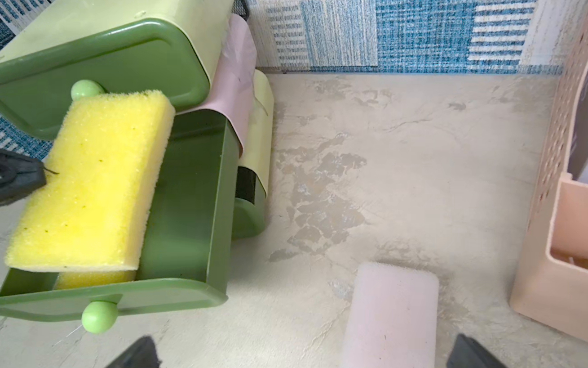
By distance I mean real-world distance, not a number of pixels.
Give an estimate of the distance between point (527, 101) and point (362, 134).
212 millimeters

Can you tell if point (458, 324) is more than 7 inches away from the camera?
Yes

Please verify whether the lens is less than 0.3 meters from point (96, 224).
Yes

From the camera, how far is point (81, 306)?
255 millimeters

